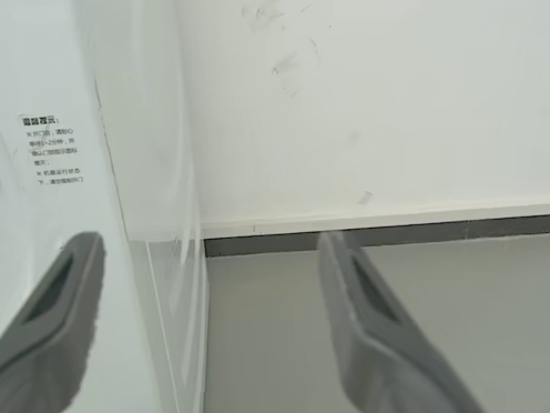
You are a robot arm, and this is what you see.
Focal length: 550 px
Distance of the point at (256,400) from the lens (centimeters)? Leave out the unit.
78

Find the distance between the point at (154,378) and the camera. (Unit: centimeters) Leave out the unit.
43

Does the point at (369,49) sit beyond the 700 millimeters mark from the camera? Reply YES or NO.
YES

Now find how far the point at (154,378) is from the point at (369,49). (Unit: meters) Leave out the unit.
0.67

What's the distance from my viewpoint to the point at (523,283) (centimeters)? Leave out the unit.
98

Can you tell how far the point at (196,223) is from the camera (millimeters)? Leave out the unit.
835

